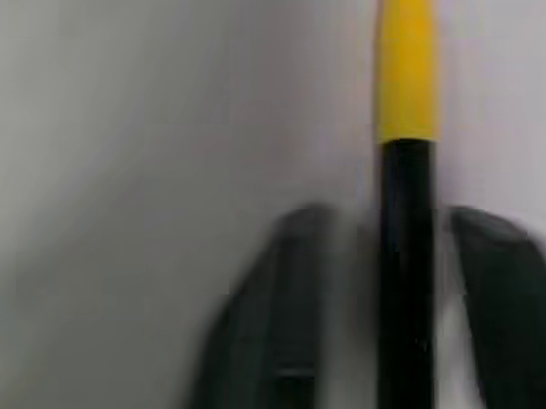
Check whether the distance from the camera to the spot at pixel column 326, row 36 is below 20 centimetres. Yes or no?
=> yes
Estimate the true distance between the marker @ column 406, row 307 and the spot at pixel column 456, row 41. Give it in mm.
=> 62
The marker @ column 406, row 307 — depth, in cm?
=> 8.9
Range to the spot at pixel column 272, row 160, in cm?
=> 10.6
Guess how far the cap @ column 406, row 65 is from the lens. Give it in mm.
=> 102
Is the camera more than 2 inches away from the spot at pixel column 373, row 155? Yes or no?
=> yes
